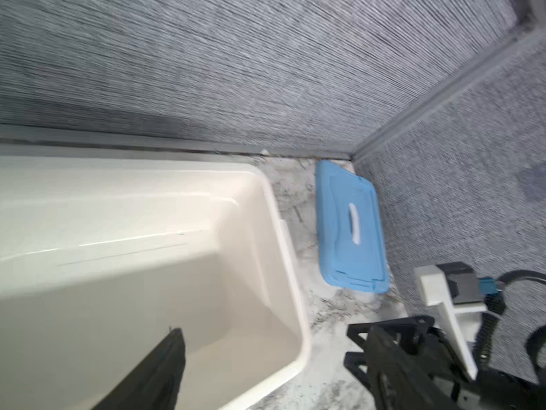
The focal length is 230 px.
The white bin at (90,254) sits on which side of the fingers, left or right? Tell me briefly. To center on the white bin at (90,254), the arm must translate left.
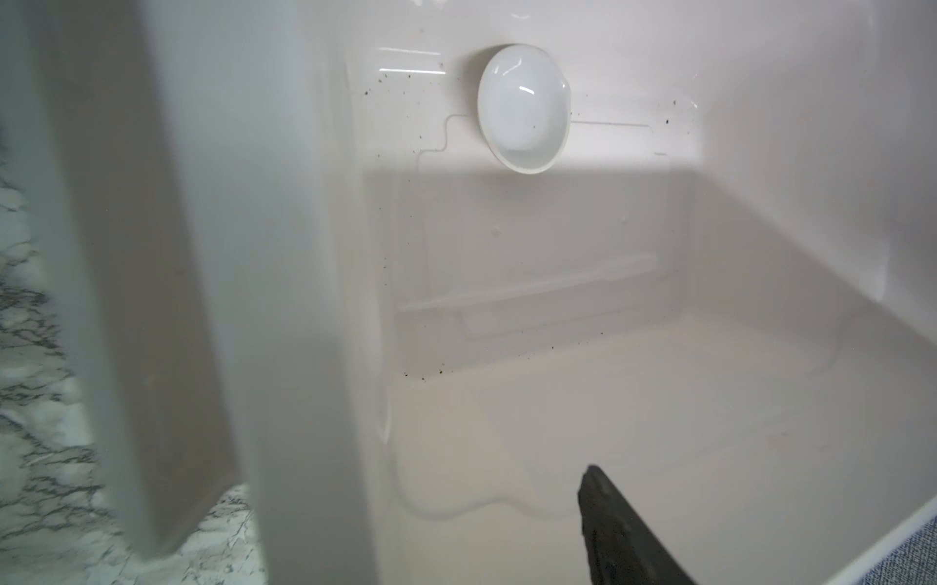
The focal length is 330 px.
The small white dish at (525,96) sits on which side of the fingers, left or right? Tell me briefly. To center on the small white dish at (525,96), the arm must translate right.
